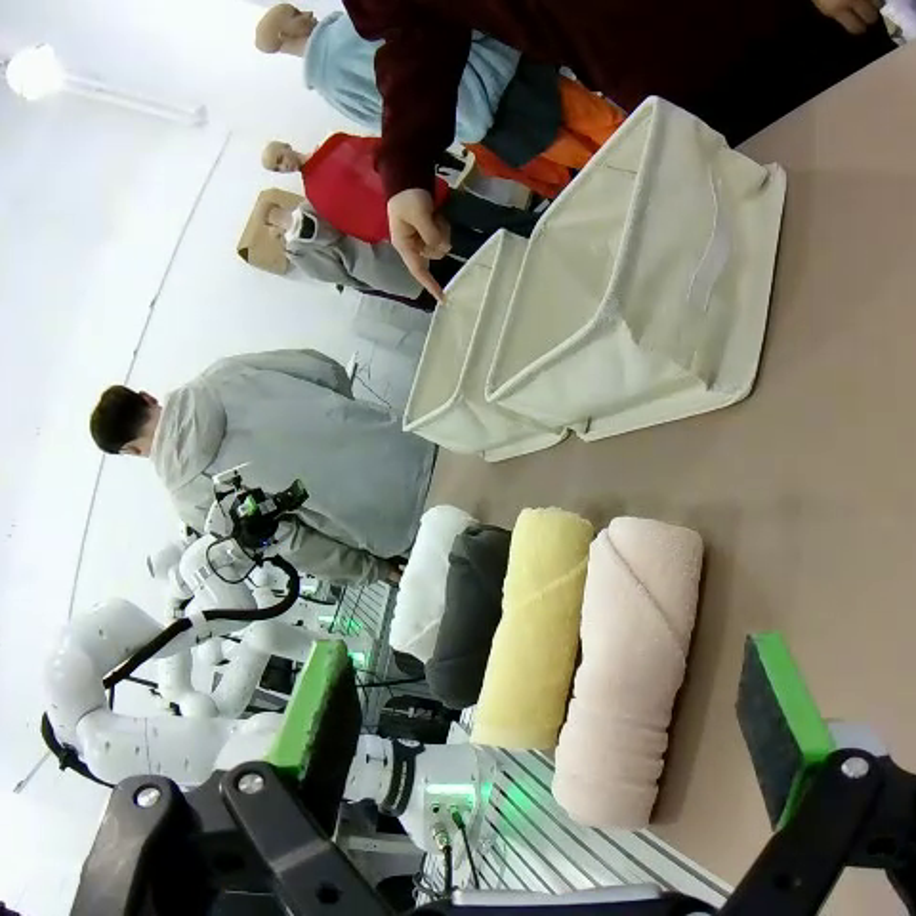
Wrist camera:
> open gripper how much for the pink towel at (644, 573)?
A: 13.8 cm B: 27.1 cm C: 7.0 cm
C
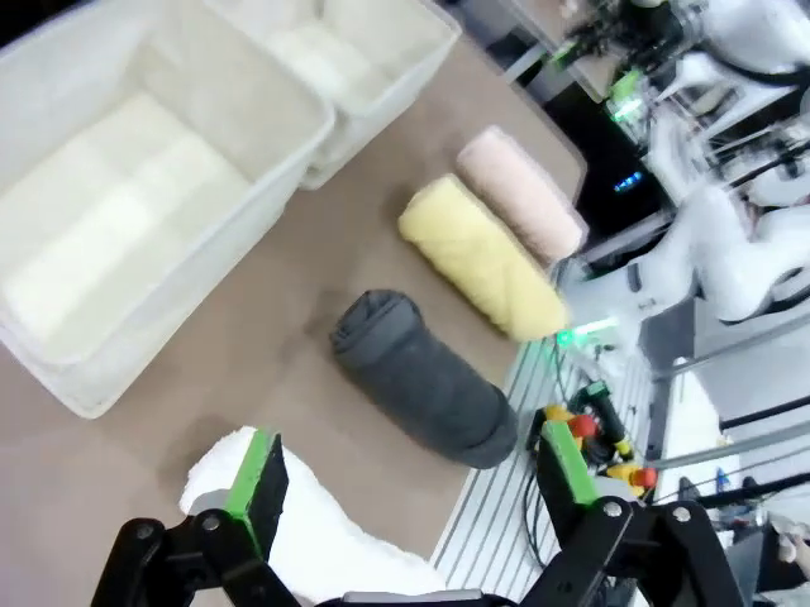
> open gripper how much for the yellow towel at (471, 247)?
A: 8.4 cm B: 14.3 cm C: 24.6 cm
A
